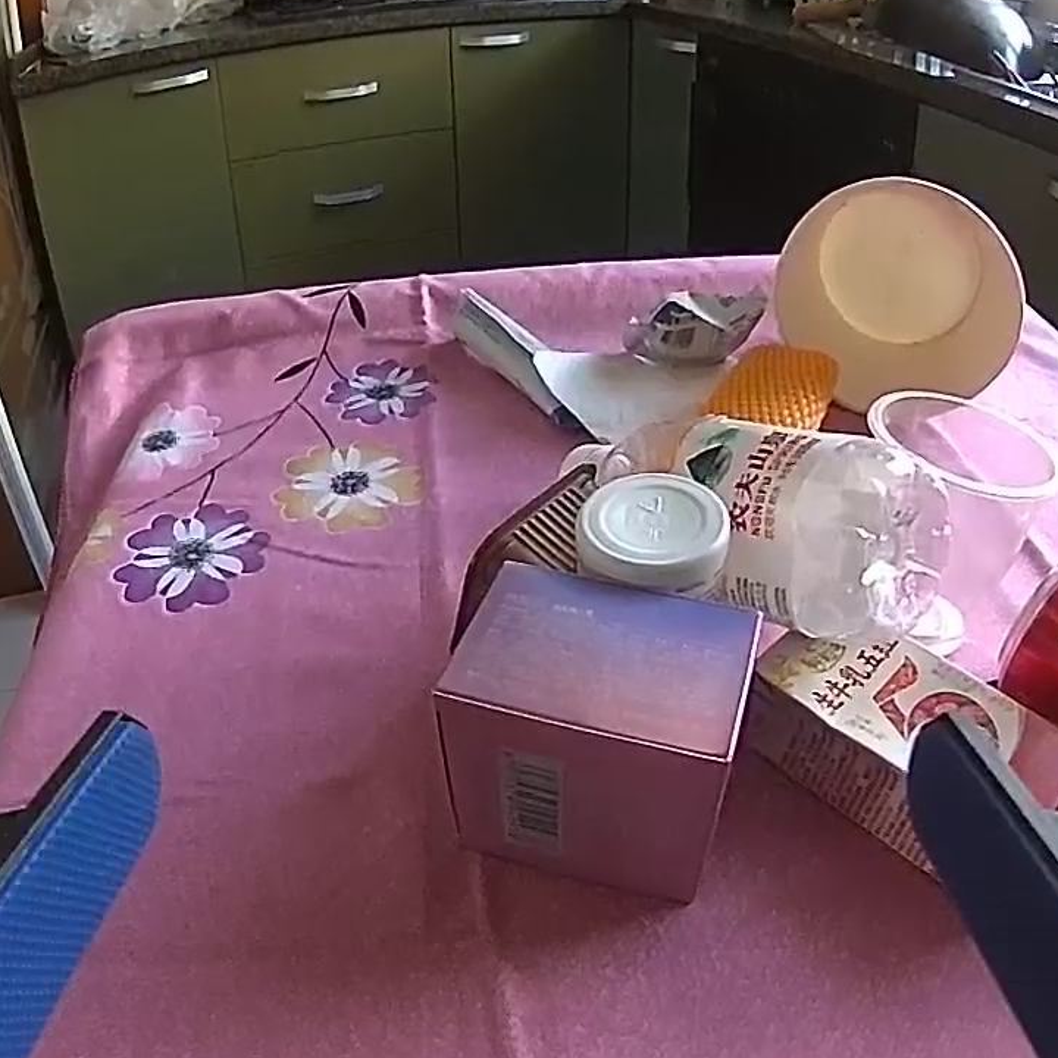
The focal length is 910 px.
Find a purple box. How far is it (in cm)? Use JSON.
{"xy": [588, 729], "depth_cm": 21.3}
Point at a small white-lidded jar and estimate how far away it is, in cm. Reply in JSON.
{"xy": [645, 529], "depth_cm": 26.4}
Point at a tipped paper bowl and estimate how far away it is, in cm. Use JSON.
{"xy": [900, 288], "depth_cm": 46.4}
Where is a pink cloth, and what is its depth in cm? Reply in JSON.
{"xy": [393, 1052], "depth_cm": 20.8}
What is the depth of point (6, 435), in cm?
119.1
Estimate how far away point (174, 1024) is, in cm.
20.9
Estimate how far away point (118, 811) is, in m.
0.096
